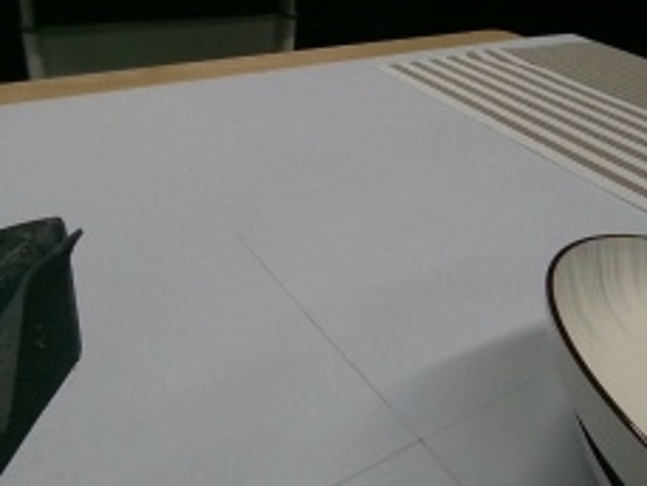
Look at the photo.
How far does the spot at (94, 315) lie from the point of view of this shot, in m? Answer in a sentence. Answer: In camera coordinates, the spot at (94, 315) has a depth of 0.244m.
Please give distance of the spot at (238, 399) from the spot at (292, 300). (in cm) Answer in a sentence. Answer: Taking depth into account, the spot at (238, 399) and the spot at (292, 300) are 5.8cm apart.
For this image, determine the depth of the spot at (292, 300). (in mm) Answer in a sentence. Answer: Relative to the camera, the spot at (292, 300) sits at a depth of 263mm.
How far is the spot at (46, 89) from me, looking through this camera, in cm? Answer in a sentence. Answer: From the viewpoint of this photo, the spot at (46, 89) is 46.0cm away.
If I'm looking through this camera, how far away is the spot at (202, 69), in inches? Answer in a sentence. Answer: Relative to the camera, the spot at (202, 69) sits at a depth of 20.8in.
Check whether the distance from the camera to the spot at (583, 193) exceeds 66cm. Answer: Nope.
